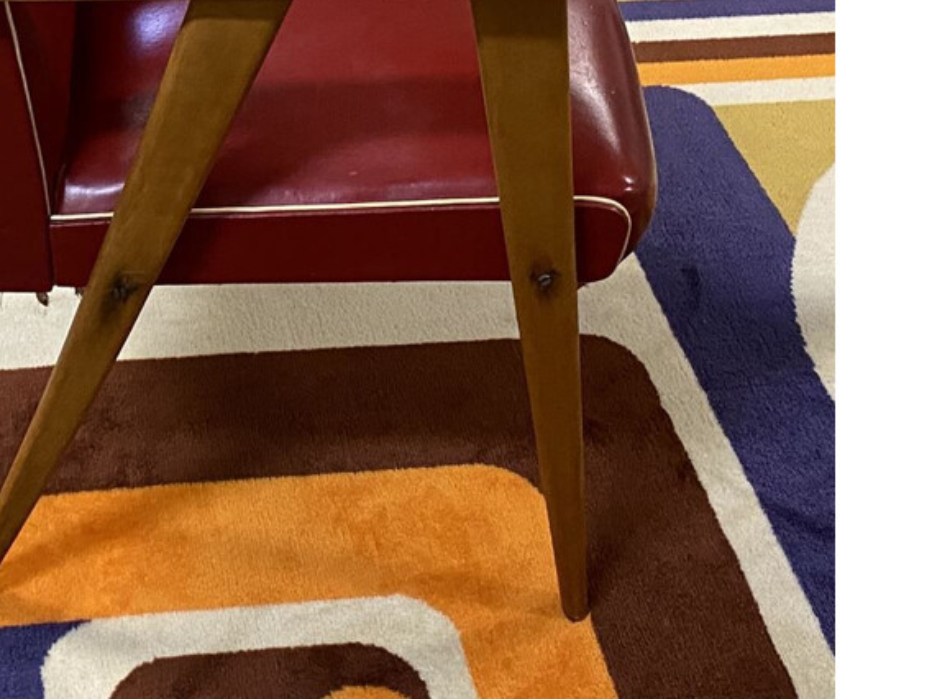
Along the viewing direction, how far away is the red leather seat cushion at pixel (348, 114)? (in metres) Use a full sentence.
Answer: The range from the camera to the red leather seat cushion at pixel (348, 114) is 2.08 meters.
